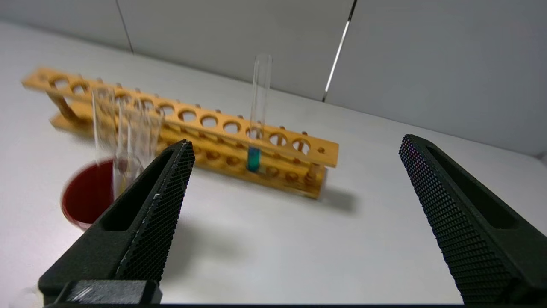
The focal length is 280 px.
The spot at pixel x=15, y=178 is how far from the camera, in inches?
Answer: Around 14.2 inches.
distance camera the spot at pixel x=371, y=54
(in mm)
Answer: Around 439 millimeters.
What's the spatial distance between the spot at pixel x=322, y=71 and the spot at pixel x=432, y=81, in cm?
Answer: Around 17.8 centimeters.
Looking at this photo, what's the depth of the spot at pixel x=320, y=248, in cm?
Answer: Around 35.2 centimeters.
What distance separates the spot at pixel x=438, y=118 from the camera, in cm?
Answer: Around 49.5 centimeters.
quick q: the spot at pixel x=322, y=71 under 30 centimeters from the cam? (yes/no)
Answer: No.
